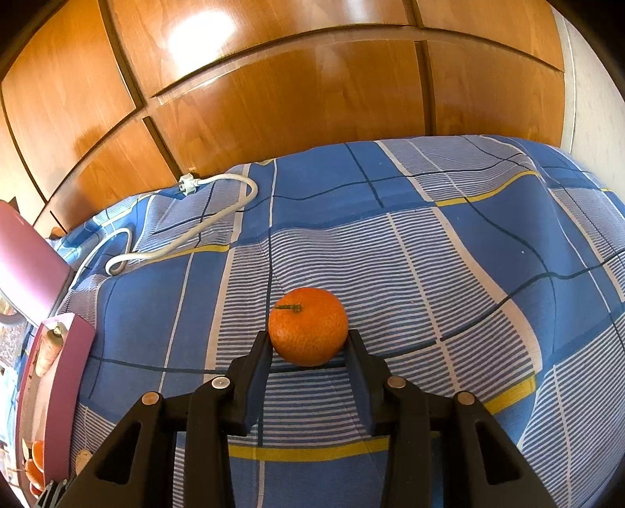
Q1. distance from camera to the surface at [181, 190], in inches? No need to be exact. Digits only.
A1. 13

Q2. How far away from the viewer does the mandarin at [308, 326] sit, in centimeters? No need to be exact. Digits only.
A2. 10

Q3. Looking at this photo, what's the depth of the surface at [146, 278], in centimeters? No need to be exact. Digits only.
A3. 20

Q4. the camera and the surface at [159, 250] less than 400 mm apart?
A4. Yes

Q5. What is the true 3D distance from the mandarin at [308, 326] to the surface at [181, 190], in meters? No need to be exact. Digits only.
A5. 0.33

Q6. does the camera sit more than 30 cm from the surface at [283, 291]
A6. No

